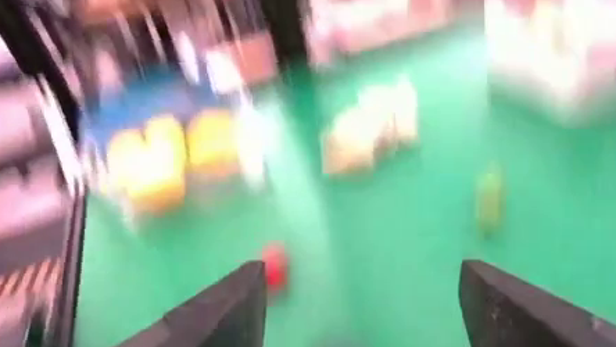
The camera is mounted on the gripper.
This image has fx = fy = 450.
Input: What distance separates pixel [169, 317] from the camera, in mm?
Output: Depth: 73 millimetres.
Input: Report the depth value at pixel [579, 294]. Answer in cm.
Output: That's 30.3 centimetres.
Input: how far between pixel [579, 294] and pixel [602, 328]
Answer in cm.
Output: They're about 28.6 centimetres apart.
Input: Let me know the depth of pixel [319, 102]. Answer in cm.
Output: It's about 64.4 centimetres away.
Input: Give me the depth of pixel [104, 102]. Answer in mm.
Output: It's roughly 687 millimetres from the lens.
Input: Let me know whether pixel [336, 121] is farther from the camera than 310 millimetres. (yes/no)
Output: yes
